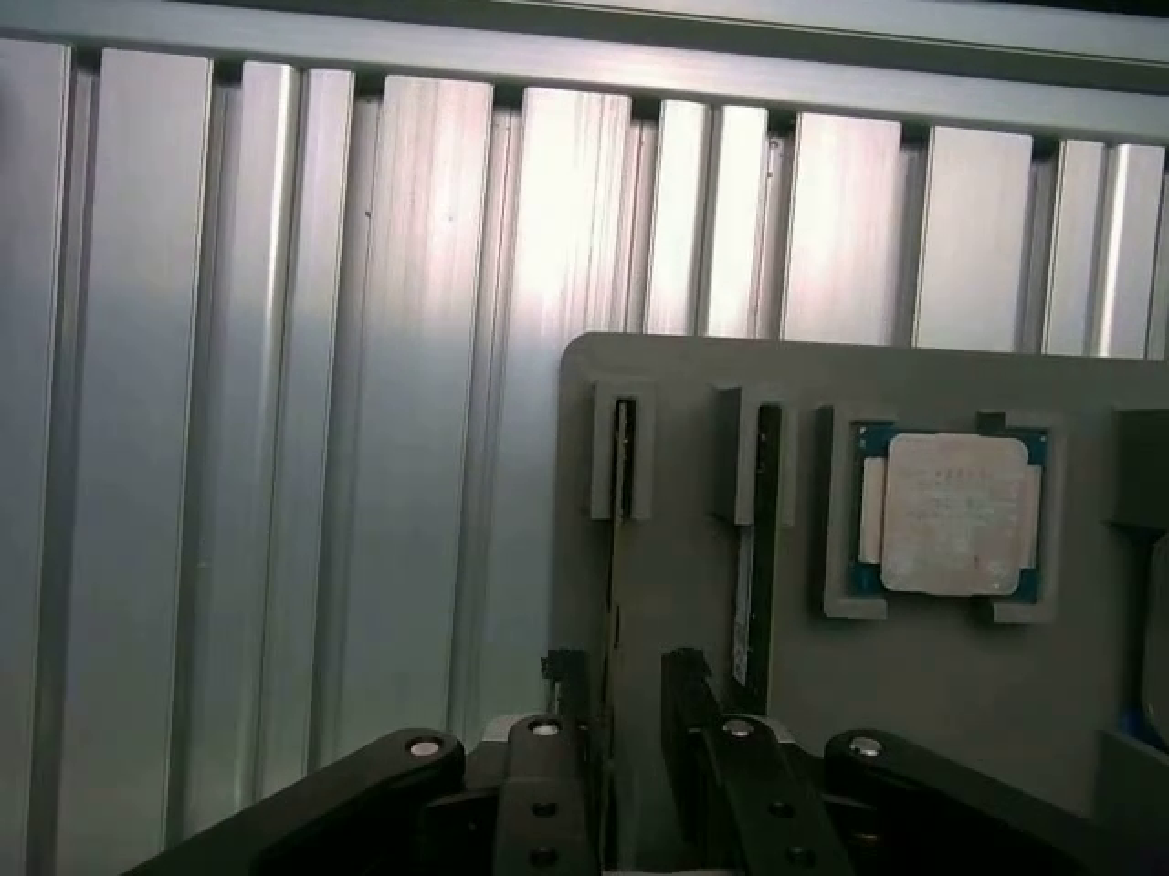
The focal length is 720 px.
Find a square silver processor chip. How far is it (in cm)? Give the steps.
Location: (956, 488)
Edges: (947, 593), (961, 435)
Apparent size = √((961 − 947)² + (593 − 435)²) = 159 px
Actual size ≈ 4.2 cm
Distance from the camera = focal length × actual size / apparent size = 720 × 4.2 / 159 = 19.0 cm
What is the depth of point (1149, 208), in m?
0.211
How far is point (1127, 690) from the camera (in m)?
0.206
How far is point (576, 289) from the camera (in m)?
0.206
